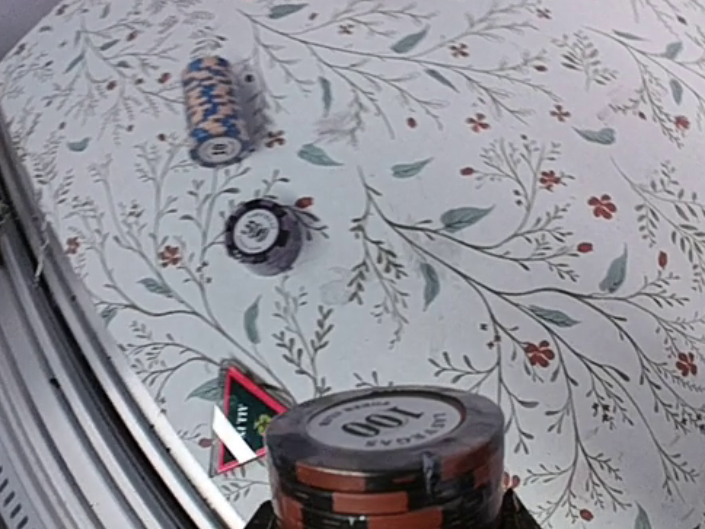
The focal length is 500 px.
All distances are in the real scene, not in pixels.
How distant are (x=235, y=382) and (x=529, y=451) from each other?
16.6 cm

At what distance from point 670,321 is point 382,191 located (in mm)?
186

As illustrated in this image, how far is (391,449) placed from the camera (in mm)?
70

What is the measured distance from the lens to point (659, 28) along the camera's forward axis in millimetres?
294

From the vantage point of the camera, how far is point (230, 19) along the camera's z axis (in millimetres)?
370

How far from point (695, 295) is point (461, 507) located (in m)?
0.250

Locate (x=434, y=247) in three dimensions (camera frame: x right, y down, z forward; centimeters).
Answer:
(4.6, -1.0, 27.8)

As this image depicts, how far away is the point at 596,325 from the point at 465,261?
0.082m

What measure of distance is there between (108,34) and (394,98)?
0.298 m

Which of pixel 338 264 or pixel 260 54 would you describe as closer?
pixel 338 264

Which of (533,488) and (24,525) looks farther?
(24,525)

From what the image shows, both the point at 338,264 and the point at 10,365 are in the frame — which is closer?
the point at 338,264

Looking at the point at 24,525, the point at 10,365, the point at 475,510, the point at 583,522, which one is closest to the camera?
the point at 475,510

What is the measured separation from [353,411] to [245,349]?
8.15 inches

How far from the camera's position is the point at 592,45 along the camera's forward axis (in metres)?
0.300

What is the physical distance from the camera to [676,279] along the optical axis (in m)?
0.243

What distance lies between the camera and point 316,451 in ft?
0.233

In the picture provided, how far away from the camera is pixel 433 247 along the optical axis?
0.278m

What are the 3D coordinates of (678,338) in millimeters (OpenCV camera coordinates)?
(181, 42, 233)

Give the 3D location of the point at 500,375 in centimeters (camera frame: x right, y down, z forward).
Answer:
(7.7, 5.8, 24.9)

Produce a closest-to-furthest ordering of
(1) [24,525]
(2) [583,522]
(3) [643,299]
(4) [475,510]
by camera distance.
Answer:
(4) [475,510] → (2) [583,522] → (3) [643,299] → (1) [24,525]

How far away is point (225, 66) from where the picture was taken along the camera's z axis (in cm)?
31.2

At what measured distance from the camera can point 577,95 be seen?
0.950 feet
